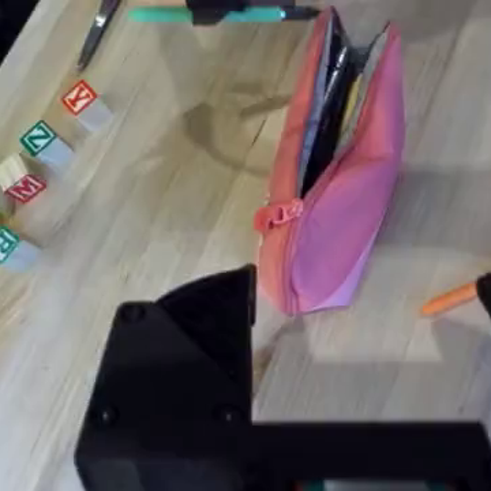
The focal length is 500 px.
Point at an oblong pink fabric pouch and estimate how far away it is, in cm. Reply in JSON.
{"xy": [318, 222], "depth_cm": 32.4}
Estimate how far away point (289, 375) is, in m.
0.381
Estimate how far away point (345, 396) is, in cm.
36.8
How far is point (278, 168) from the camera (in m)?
0.333
